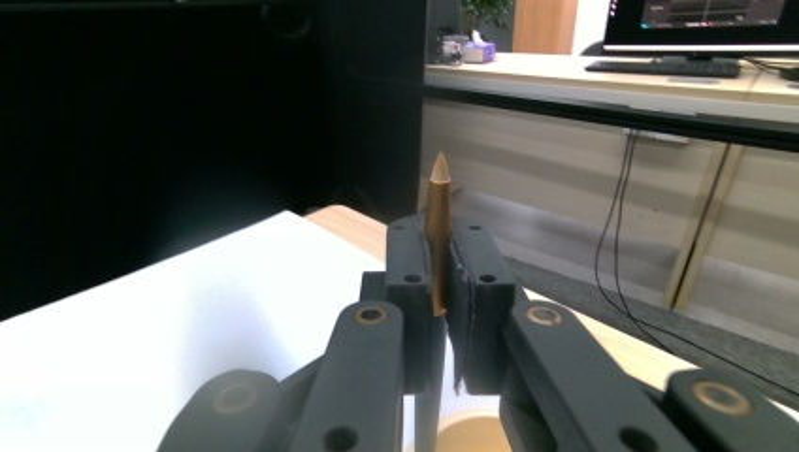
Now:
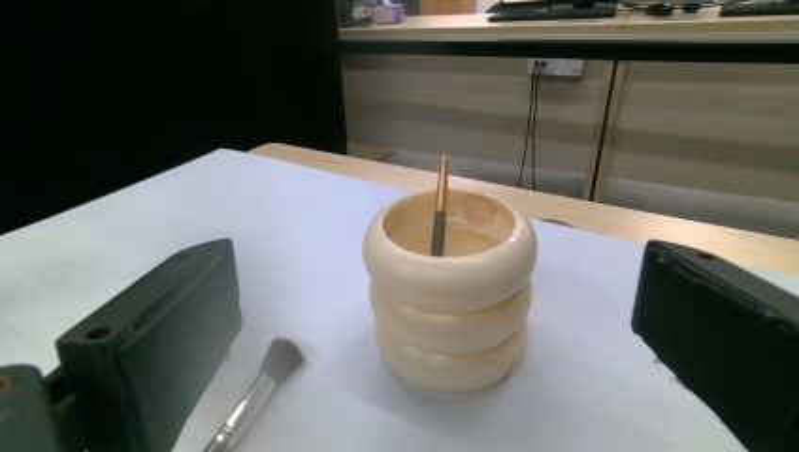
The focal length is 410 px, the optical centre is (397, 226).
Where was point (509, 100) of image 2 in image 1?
[600, 158]
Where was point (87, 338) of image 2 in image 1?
on the gripper
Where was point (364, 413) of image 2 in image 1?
out of view
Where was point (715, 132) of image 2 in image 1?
out of view
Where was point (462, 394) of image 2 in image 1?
out of view
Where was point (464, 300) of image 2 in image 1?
out of view
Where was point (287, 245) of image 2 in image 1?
hidden
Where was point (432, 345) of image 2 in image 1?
out of view
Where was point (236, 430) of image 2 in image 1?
out of view
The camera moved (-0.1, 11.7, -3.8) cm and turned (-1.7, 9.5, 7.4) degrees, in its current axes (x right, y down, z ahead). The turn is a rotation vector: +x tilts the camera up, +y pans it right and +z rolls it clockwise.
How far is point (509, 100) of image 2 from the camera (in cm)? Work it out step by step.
In image 1: (600, 158)
Lens distortion: small
Corrected for the turn = (600, 158) rotated by (1.7, -9.5, -7.4) degrees = (512, 130)
Shift in y = 130 - 100 = 30 px
Pixels from centre = 130 - 226 = -96 px
Depth = (focal length * move down - pixels from centre * move ahead) / shift = (410 * 11.7 - (-96) * (-3.8)) / 30 = (4797 - 364.8) / 30 = 4432.2 / 30 = 147.7 cm
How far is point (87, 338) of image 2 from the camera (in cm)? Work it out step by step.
In image 1: it moves with the camera, so can't triangulate
Estimated depth ~ 5.4 cm
